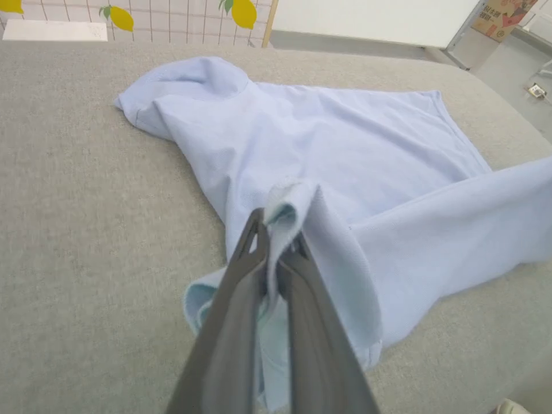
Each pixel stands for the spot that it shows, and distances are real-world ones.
**Question:** How far is the spot at pixel <453, 107> from the spot at pixel <213, 186>?
**Answer:** 44.4 centimetres

**Question:** Quick one: depth of the spot at pixel <502, 48>?
**Answer:** 230.6 centimetres

**Question:** How far away does the spot at pixel <453, 107> sit from the point where this was shot?
**Answer:** 46.1 centimetres

**Question:** What depth would a depth sensor at the camera report for the spot at pixel <382, 254>?
**Answer:** 21.2 centimetres

**Question:** distance from camera to the spot at pixel <116, 46>?
**Answer:** 31.1 centimetres

**Question:** Is the spot at pixel <412, 384> more in the foreground than the spot at pixel <175, 55>?
**Answer:** Yep

